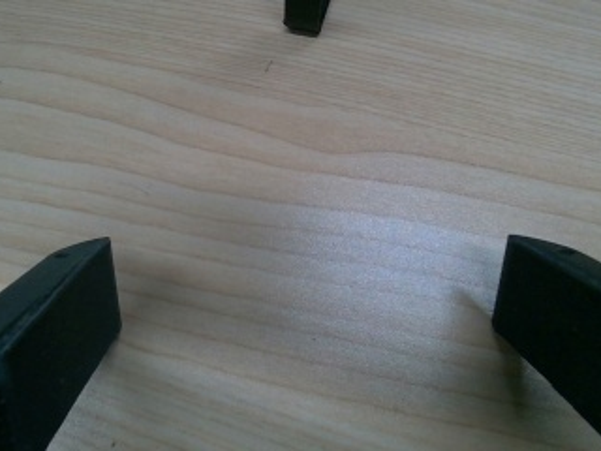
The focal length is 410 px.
- How far is the spot at x=566, y=186 from me, looking through this camera? Reply in plain English.
- The spot at x=566, y=186 sits about 7.7 cm away.
- Guess how far the spot at x=260, y=288 is from the lens. Reply in plain English.
- It's roughly 6.5 cm from the lens.
- Of the two, the spot at x=573, y=108 and the spot at x=267, y=384, which is closest to the camera? Reply in plain English.
- The closer one is the spot at x=267, y=384.
- I want to know how far the spot at x=515, y=55 is from the camera. Reply in plain English.
- Its depth is about 8.8 cm.
- Could you estimate how far the spot at x=556, y=111 is from the camera? Reply in plain English.
- Around 8.3 cm.
- What is the true 3D distance from the spot at x=263, y=339 to the spot at x=260, y=288? Reply in plain English.
- ~0.8 cm
- is the spot at x=263, y=339 closer than 4.2 cm to the camera
Yes or no?
- no
